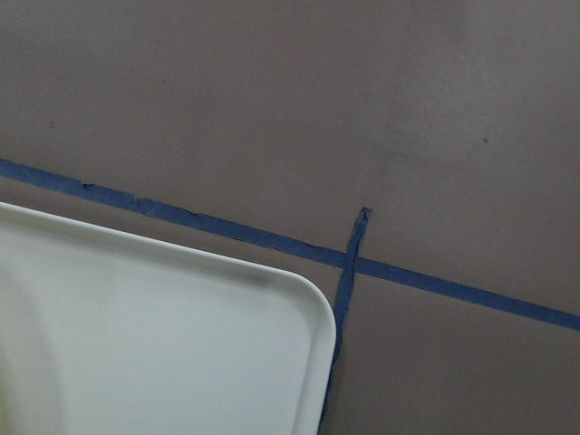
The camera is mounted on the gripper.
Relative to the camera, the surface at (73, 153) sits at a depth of 0.246 metres.
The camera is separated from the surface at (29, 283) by 0.226 metres.
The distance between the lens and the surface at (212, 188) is 0.256 metres.
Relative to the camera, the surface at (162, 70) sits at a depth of 0.267 metres.
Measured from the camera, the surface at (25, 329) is 0.221 metres away.
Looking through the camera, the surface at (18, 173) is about 0.239 metres away.
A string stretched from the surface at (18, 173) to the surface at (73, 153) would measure 0.031 metres.
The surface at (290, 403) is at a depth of 0.236 metres.
